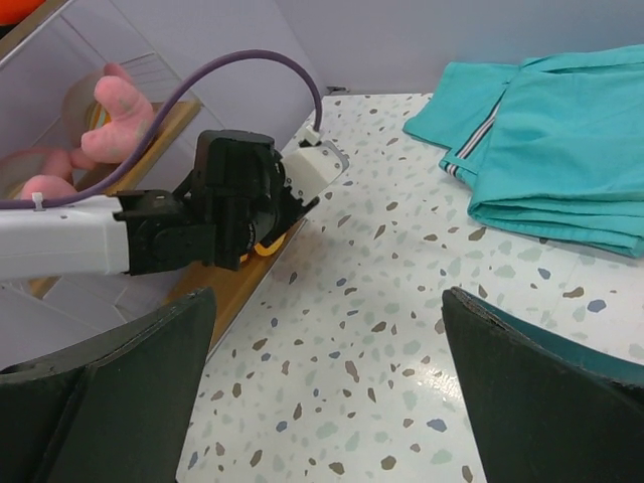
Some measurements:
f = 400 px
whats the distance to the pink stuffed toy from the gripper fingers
16.7 inches
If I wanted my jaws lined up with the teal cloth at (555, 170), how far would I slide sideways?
right: 9.6 inches
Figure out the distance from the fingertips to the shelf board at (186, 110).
16.7 inches
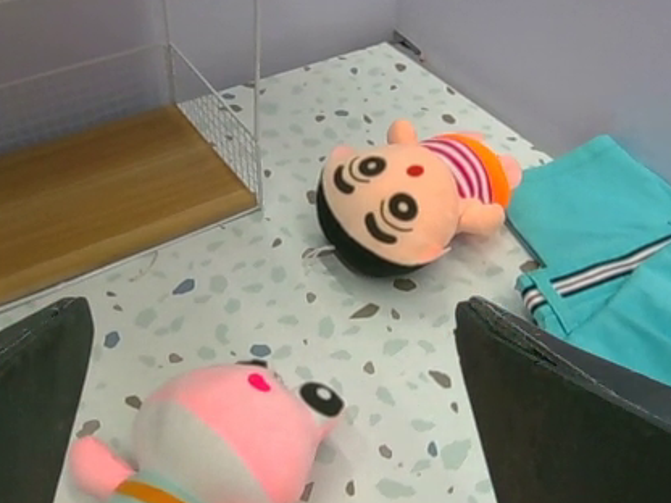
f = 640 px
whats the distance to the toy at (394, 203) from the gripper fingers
13.5 inches
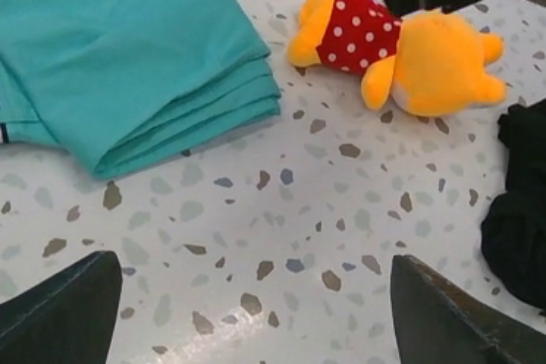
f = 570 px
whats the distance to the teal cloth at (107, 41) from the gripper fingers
14.1 inches
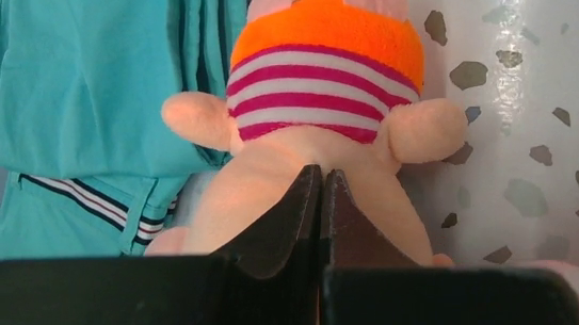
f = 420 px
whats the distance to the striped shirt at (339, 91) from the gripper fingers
1.4 inches
